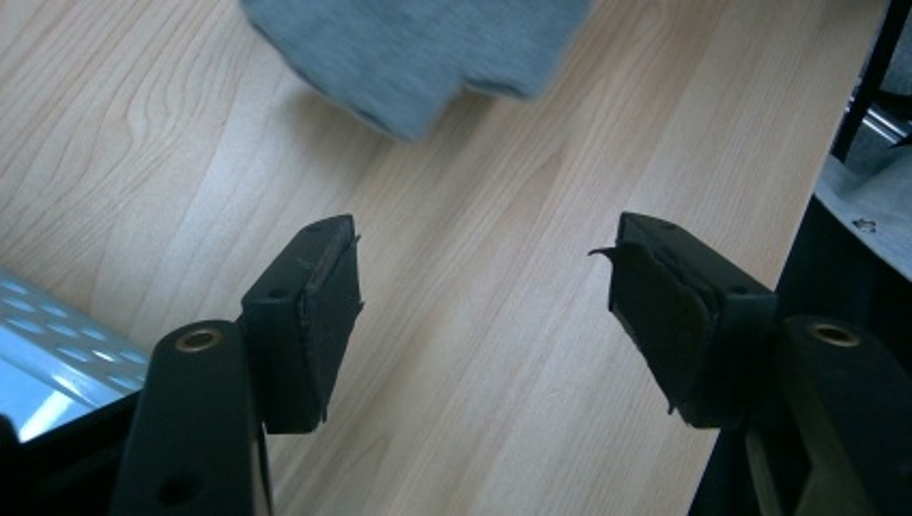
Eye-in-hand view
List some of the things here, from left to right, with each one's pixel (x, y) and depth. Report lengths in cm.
1. light blue plastic basket: [59, 364]; 9.8 cm
2. gray cloth: [396, 65]; 16.2 cm
3. gray cloth: [876, 205]; 23.8 cm

